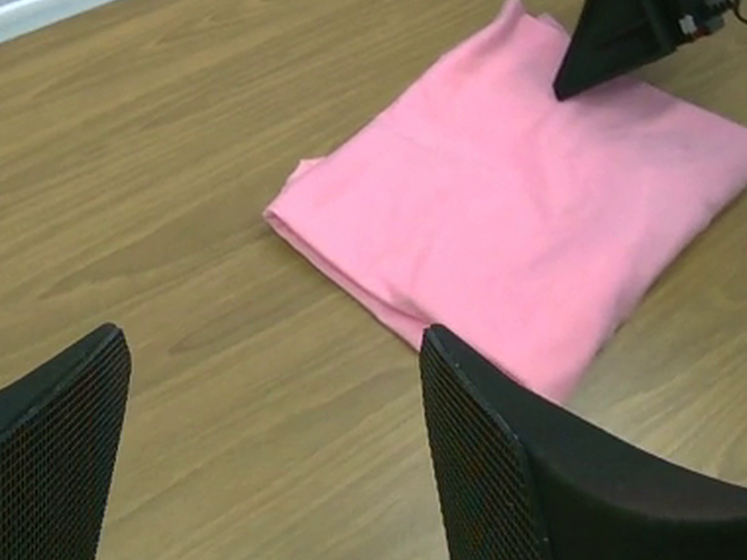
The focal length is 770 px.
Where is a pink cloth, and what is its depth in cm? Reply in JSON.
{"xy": [514, 217], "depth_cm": 47.5}
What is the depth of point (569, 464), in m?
0.081
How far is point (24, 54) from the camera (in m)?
0.574
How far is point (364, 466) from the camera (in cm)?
39.1
